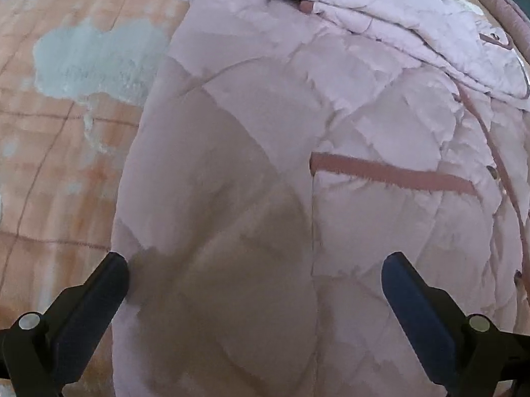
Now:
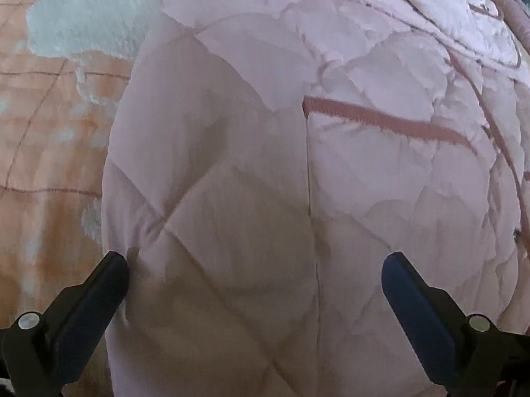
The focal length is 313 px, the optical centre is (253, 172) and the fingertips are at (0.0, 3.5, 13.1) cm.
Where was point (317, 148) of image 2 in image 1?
[322, 208]
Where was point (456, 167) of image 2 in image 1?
[460, 218]
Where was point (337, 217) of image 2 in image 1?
[339, 277]
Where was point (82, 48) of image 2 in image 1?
[89, 90]
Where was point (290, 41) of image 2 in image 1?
[298, 89]
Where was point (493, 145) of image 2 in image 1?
[499, 186]
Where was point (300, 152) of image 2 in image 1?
[306, 214]
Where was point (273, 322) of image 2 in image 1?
[274, 378]
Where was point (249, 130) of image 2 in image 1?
[255, 193]
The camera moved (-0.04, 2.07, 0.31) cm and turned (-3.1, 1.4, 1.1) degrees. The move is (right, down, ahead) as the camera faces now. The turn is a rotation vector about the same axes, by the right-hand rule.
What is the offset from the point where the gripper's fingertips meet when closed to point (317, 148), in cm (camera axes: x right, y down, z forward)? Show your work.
Same point in image 1: (322, 208)
Lens distortion: small
Corrected for the turn = (322, 208) rotated by (3.1, -1.4, -1.1) degrees = (314, 190)
Parallax in y = 190 - 148 = 42 px
Pixels from centre = 190 - 172 = 18 px
Depth = (focal length · move down - pixels from centre · move ahead) / parallax = (313 · 2.07 - 18 · 0.31) / 42 = (647.91 - 5.58) / 42 = 642.33 / 42 = 15.3 cm
Right of the camera = (x - centre x) · depth / focal length = (317 - 253) · 15.3 / 313 = 3.1 cm
Down from the camera = (y - centre y) · depth / focal length = (148 - 172) · 15.3 / 313 = -1.2 cm
Offset = (right, down, depth) - fingertips = (3.1, -1.2, 15.3) - (0.0, 3.5, 13.1) = (3.1, -4.7, 2.2) cm
Between the fingers? no
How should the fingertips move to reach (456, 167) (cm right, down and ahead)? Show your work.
Same point in image 1: (460, 218)
Lens distortion: too large to triangulate
Depth by eye ≈ 17.3 cm
Right of the camera ≈ 13.3 cm
Down from the camera ≈ -0.3 cm
Offset = (right, down, depth) - fingertips = (13.3, -0.3, 17.3) - (0.0, 3.5, 13.1) = (13.3, -3.8, 4.2) cm
Between the fingers? no
